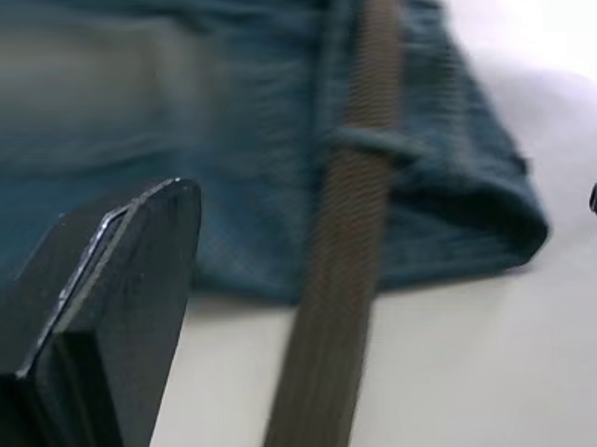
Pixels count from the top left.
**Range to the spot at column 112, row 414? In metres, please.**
0.067 m

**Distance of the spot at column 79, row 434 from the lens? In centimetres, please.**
6.6 cm

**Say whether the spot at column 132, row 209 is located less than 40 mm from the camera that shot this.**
no

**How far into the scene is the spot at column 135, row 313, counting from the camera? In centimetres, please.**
7.3 cm

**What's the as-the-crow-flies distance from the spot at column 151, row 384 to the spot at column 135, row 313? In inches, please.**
0.5 in

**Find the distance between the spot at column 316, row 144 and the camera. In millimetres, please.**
244 mm

